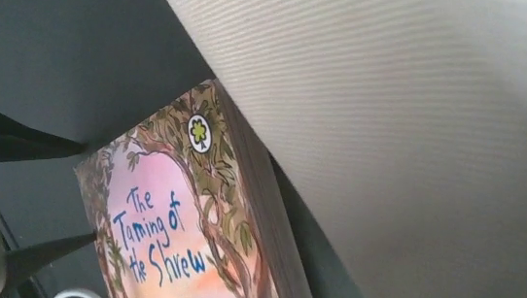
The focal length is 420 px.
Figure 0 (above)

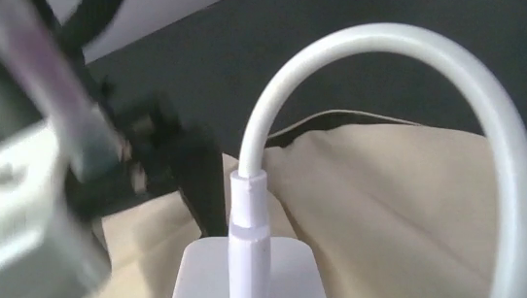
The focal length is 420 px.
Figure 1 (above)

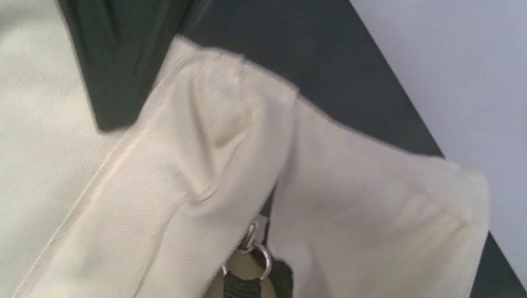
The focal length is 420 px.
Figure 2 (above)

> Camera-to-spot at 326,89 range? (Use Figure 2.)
About 468 millimetres
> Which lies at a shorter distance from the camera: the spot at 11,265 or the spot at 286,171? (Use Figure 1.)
The spot at 11,265
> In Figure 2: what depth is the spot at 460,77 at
About 503 millimetres
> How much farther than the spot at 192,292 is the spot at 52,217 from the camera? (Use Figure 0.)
About 93 millimetres
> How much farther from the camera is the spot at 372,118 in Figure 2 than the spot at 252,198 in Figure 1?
392 millimetres
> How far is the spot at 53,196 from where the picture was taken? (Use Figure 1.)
About 95 millimetres
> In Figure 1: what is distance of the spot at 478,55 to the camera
About 417 millimetres
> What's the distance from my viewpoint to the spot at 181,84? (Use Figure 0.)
About 164 millimetres
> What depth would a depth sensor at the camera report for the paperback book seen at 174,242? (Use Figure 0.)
About 172 millimetres
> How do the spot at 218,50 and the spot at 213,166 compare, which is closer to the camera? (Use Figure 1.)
The spot at 213,166
